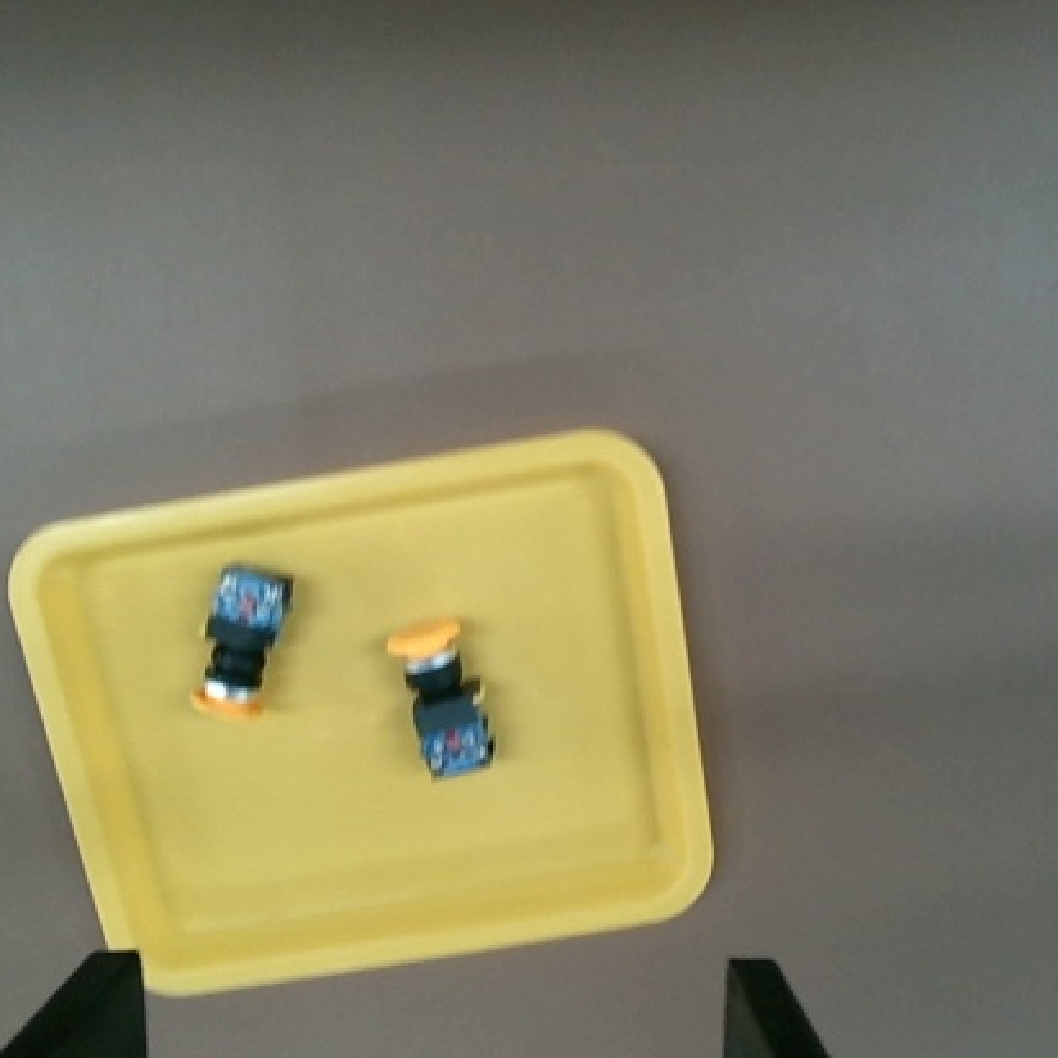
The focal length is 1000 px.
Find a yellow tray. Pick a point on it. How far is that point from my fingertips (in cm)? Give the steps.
Where the fingertips would meet: at (446, 982), depth: about 16.4 cm
Yellow tray: at (286, 846), depth: about 55.9 cm
Forward = object depth - fingertip depth = 55.9 - 16.4 = 39.5 cm
Right of the fingertips: about -11.6 cm
Down from the fingertips: about 6.7 cm
Distance = sqrt(forward^2 + right^2 + down^2) = sqrt(39.5^2 + (-11.6)^2 + 6.7^2) = 41.7 cm
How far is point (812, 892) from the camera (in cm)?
56.3
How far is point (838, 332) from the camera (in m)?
0.500
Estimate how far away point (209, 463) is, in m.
0.514
